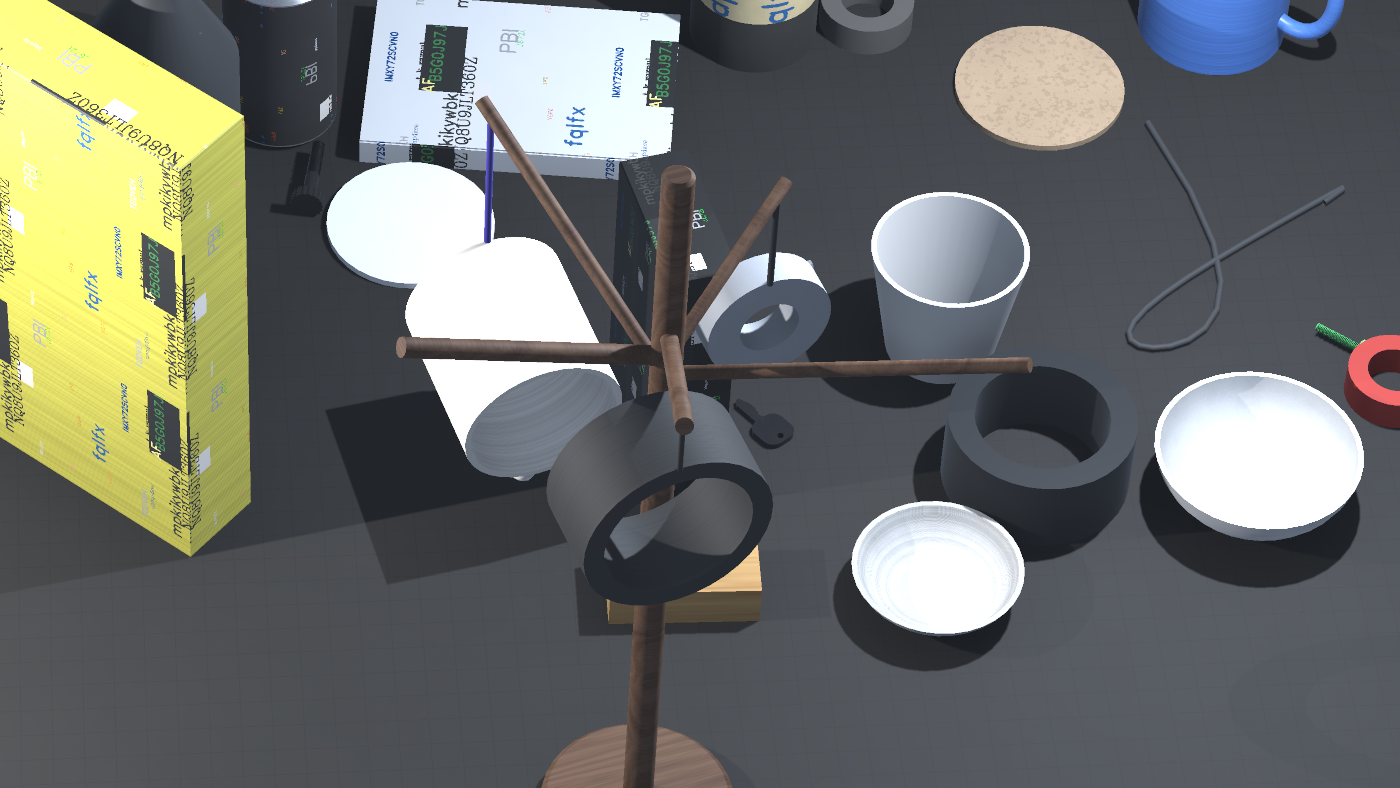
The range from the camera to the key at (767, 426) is 3.12 m.
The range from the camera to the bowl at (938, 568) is 3.05 m.
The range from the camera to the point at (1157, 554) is 3.07 m.
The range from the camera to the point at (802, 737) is 2.97 m.
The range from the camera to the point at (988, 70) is 3.31 m.
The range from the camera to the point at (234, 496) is 3.04 m.
